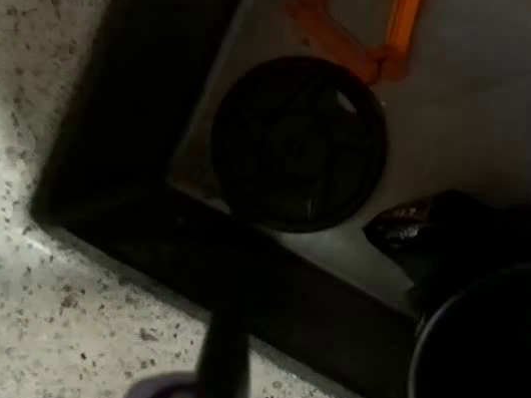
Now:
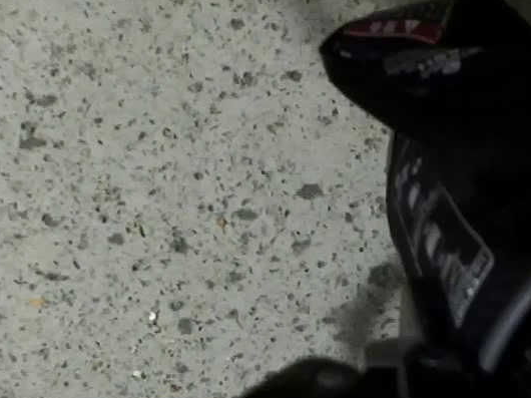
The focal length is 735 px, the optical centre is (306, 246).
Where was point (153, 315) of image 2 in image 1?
out of view
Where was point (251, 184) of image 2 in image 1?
out of view
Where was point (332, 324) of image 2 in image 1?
out of view
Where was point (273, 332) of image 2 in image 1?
out of view
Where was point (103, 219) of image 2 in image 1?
out of view
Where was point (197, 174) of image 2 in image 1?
out of view
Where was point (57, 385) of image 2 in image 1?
out of view
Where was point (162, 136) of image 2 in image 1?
out of view
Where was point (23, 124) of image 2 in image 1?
out of view
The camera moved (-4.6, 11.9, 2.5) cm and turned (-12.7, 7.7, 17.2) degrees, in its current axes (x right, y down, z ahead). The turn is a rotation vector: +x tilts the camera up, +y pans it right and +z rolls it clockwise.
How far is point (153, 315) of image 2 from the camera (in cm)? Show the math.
Match in image 1: out of view, so can't triangulate
Depth: about 37.4 cm
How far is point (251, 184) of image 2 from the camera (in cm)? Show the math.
Match in image 1: out of view, so can't triangulate
Depth: about 34.4 cm
